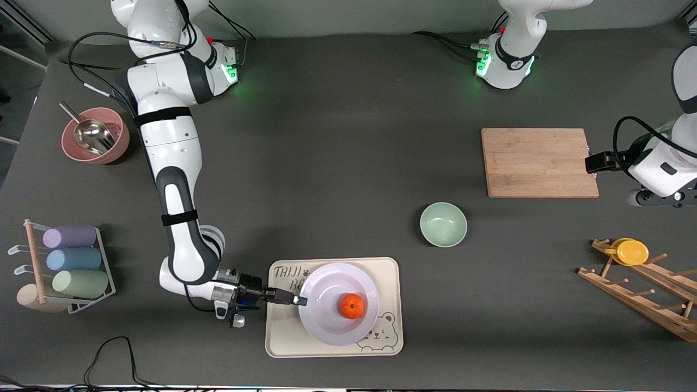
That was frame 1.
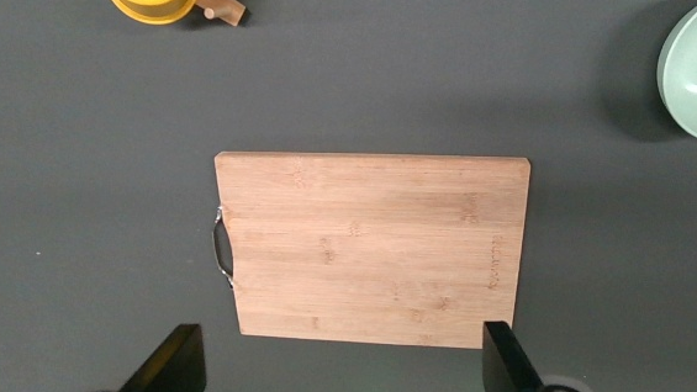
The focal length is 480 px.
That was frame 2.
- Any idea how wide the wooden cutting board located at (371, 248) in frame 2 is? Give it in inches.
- 12.9 inches.
